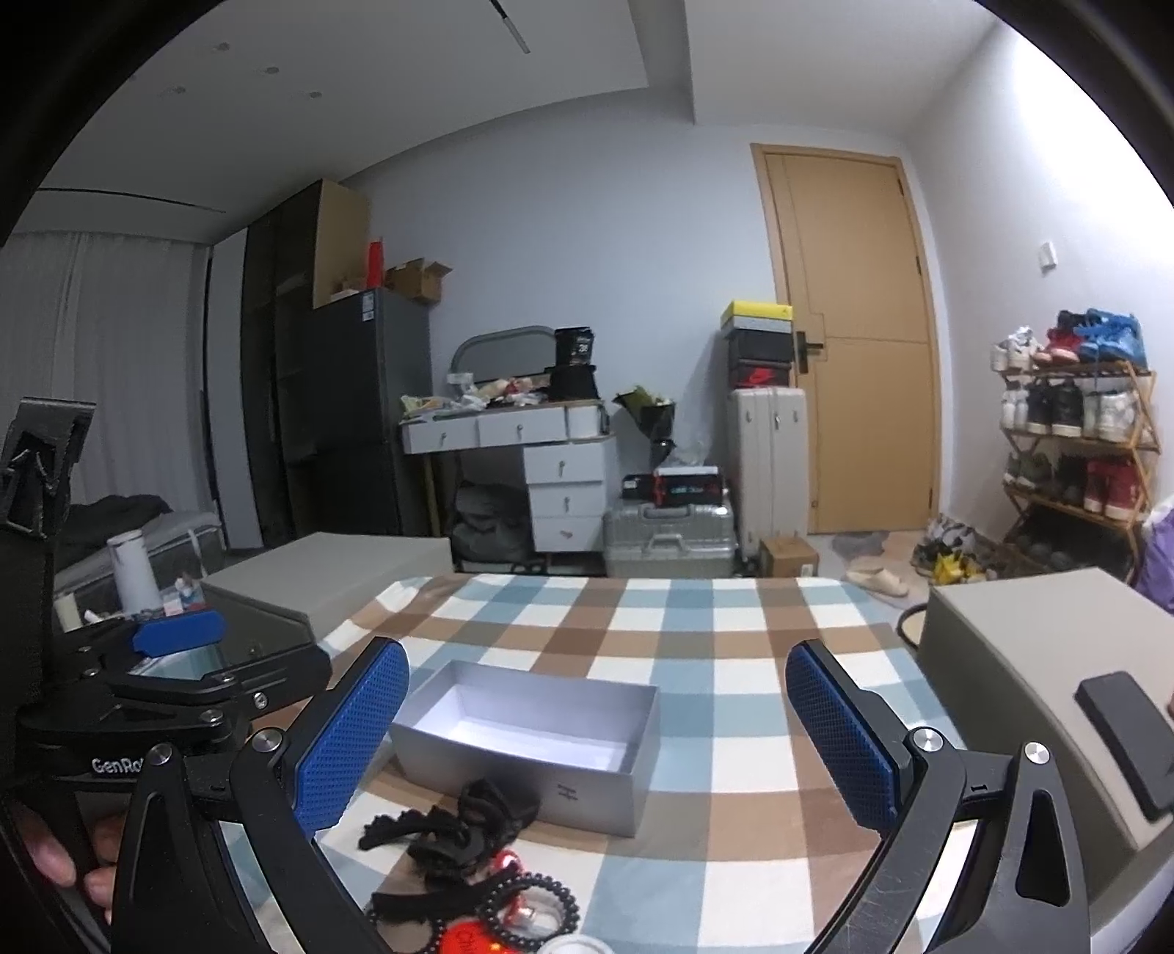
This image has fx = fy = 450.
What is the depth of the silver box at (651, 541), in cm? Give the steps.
True span ≈ 46.9 cm
Endpoints: (604, 546), (734, 534)
Apparent span = √((734 − 604)² + (546 − 534)²) = 131 px
Depth = focal length × true span ÷ apparent span = 450 × 46.9 ÷ 131 = 161.1 cm
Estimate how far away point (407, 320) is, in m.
2.075
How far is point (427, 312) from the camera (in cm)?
226.7
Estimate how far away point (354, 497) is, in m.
2.094
